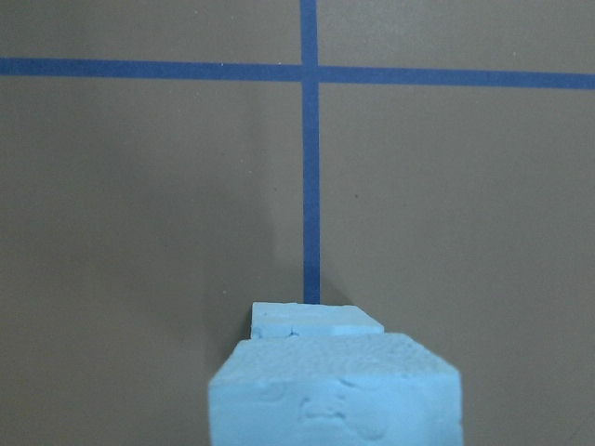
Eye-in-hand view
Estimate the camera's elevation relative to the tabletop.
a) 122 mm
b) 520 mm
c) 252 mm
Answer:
c) 252 mm
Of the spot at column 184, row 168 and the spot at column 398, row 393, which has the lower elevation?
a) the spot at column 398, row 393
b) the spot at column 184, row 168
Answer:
b) the spot at column 184, row 168
